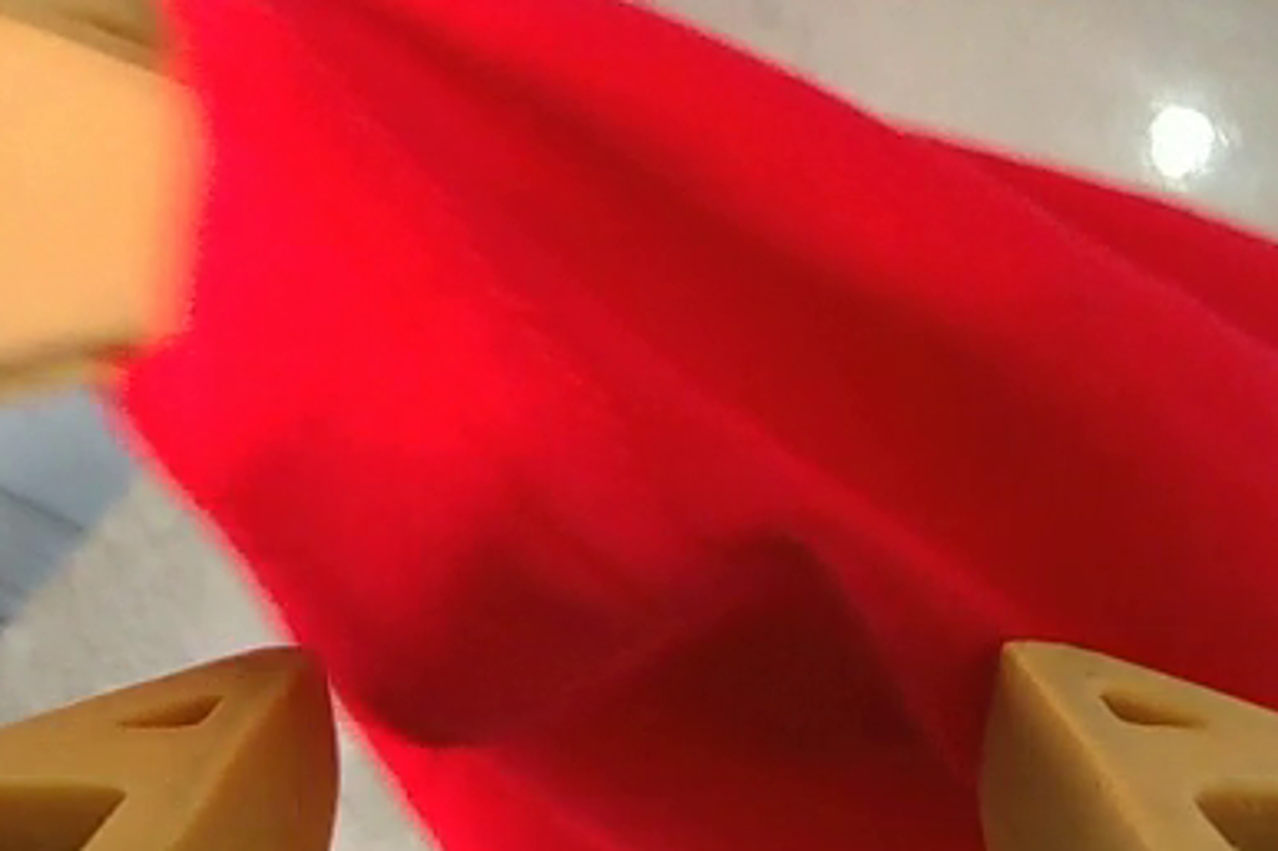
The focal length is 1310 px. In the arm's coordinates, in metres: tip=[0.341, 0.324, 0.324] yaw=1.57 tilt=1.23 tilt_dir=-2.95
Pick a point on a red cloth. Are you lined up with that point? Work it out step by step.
Red cloth: pixel (925, 412)
Spot straight below the gripper: (660, 707)
Offset right in the image ~ 0.022 m
Offset up in the image ~ 0.018 m
Image right, in the arm's axes = (cos(yaw), sin(yaw)) = (cos(1.57), sin(1.57)) = (0.001, 1.000)
Image up, in the arm's axes = (-sin(yaw), cos(yaw)) = (-1.000, 0.001)
Move = offset right * image right + offset up * image up = 0.022 * (0.001, 1.000) + 0.018 * (-1.000, 0.001) = (-0.018, 0.022) m
New position = tip + move = (0.341, 0.324) + (-0.018, 0.022) = (0.323, 0.346) m
Distance to move = sqrt((-0.018)**2 + 0.022**2) = 0.028 m
Lined up (within 0.02 m)? 0.028 >= 0.02, so no
